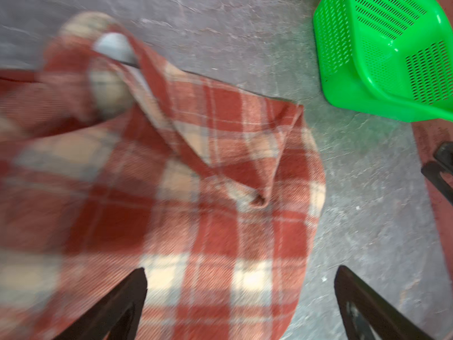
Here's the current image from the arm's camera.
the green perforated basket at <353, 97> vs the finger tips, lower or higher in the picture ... higher
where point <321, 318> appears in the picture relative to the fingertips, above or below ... below
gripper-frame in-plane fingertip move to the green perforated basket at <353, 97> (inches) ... 7.7 to the right, then 1.7 up
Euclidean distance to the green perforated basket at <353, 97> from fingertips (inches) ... 13.4
